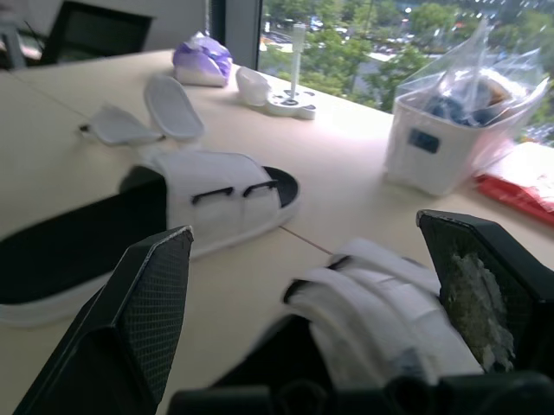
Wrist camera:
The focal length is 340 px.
- camera-to-surface at (177,285) distance (inches): 3.4
- depth to the surface at (441,169) (inches): 14.3
- distance the surface at (441,169) to the surface at (141,159) (inches): 11.8
- range to the surface at (168,221) (inches): 9.3
- camera range to the surface at (460,227) (inches): 3.1
